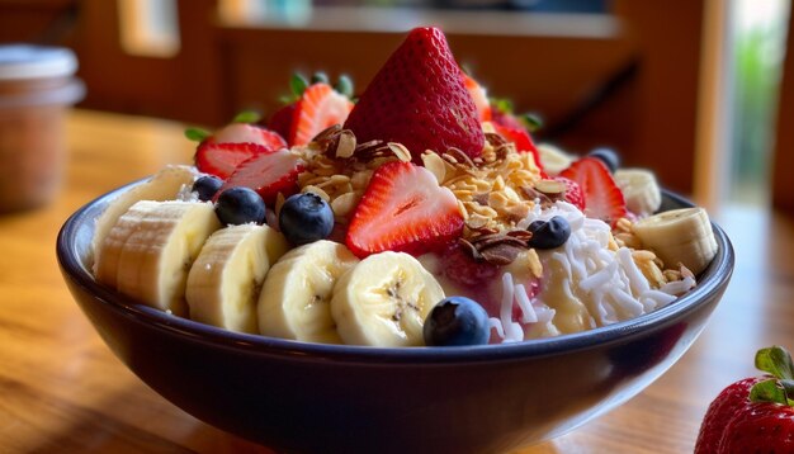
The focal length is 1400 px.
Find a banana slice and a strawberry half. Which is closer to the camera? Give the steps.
Banana slice: at (155, 251), depth ~ 37.5 cm
Strawberry half: at (419, 100), depth ~ 43.0 cm
Compare the depths: 37.5 < 43.0
Closer: banana slice
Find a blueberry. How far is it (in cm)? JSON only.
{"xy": [457, 324], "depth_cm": 35.0}
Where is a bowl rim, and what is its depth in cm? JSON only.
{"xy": [381, 356], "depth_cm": 33.6}
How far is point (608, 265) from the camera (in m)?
0.40
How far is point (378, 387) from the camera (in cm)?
34.0
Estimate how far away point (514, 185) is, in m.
0.43
